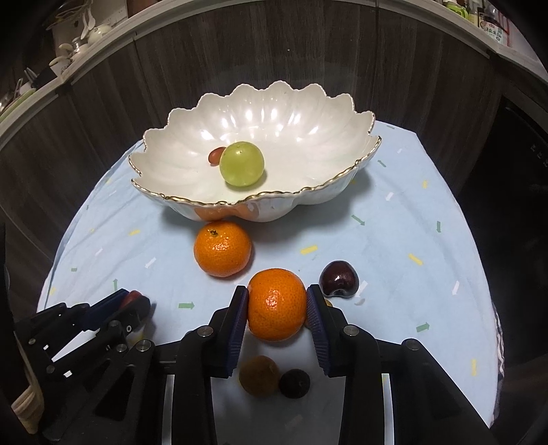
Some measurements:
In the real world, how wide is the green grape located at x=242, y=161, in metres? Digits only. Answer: 0.046
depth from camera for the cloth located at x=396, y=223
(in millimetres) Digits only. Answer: 186
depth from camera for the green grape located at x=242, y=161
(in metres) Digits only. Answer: 0.199
